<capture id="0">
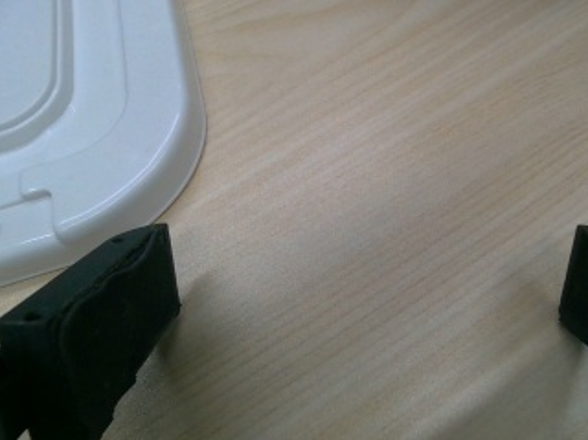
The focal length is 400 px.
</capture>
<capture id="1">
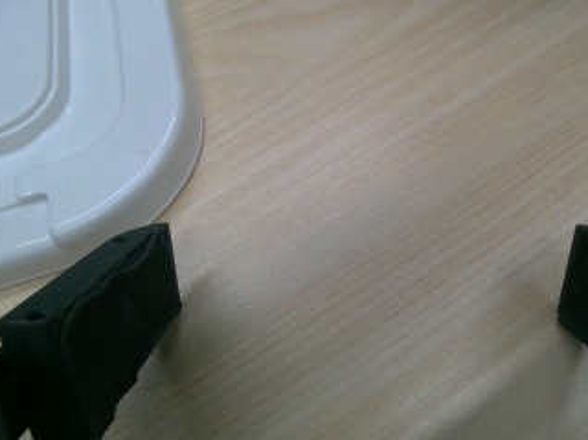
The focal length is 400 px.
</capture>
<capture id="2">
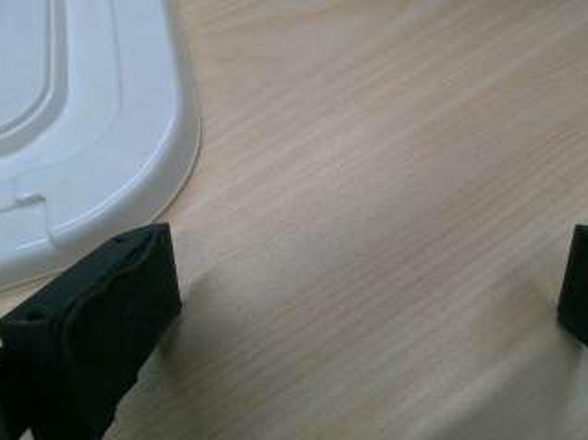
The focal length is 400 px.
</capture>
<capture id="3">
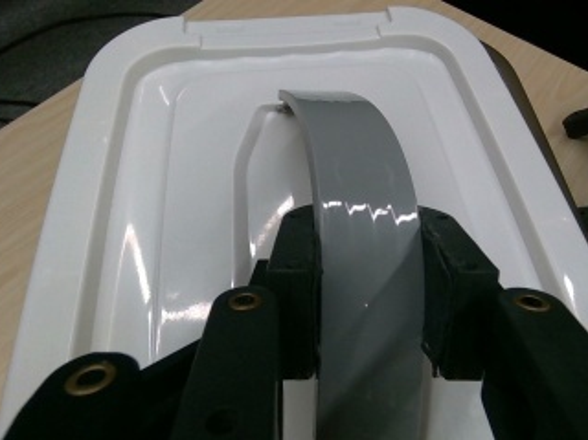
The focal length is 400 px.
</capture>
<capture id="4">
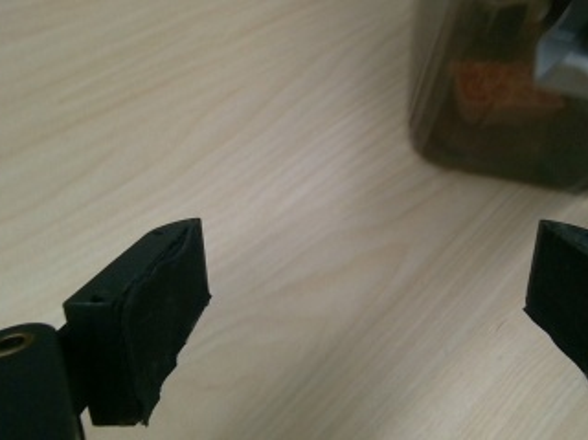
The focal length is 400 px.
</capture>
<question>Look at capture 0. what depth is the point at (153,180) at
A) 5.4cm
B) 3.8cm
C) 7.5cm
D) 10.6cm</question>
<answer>D</answer>
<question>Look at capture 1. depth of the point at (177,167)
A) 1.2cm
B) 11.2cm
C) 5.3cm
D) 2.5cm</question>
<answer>B</answer>
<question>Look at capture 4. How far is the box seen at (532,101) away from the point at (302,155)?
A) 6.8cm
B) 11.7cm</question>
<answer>B</answer>
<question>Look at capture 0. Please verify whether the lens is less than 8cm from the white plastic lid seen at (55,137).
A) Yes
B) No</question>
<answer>B</answer>
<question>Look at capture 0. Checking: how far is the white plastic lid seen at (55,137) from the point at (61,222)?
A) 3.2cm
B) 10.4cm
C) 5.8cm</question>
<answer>A</answer>
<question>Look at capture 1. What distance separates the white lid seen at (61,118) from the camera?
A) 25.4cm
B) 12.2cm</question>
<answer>B</answer>
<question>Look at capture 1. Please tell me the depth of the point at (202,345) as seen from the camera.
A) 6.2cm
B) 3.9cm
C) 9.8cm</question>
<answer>C</answer>
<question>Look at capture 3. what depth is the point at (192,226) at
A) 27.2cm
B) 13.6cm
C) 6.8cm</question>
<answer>B</answer>
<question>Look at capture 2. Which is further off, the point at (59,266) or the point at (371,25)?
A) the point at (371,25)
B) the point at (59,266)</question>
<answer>A</answer>
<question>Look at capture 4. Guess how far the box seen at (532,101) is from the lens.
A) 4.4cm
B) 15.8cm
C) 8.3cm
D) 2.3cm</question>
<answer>B</answer>
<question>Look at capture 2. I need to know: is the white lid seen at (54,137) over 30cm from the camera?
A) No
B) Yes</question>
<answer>A</answer>
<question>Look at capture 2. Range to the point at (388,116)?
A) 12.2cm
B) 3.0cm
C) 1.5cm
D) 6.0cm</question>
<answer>A</answer>
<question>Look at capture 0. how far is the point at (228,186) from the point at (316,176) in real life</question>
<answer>2.5cm.</answer>
